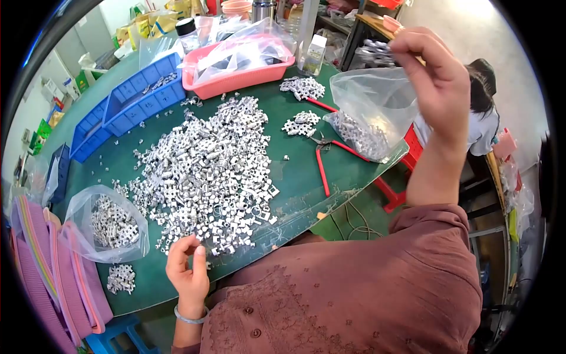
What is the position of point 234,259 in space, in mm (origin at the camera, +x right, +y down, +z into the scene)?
(-81, 157, 312)

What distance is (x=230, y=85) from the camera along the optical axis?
1.427ft

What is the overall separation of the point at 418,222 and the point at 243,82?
1.629 feet

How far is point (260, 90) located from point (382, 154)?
351 mm

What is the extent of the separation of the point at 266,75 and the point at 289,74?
0.111 m

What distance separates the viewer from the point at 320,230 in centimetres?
105.7

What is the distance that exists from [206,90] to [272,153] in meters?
0.268

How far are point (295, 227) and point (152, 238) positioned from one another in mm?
309

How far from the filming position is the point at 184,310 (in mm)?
209

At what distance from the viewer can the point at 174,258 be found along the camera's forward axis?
8.55 inches

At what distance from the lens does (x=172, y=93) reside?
405 mm

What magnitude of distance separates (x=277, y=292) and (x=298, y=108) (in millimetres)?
412

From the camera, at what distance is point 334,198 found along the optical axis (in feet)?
1.191

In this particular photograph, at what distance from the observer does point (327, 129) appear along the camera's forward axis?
42.5 centimetres

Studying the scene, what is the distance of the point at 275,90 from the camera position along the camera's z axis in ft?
1.513

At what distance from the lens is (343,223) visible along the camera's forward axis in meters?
1.049

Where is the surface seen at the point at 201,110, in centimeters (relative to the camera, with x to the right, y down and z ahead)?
(-20.1, -17.9, 43.1)

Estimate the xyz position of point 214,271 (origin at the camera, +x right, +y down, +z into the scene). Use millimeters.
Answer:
(-121, 183, 301)
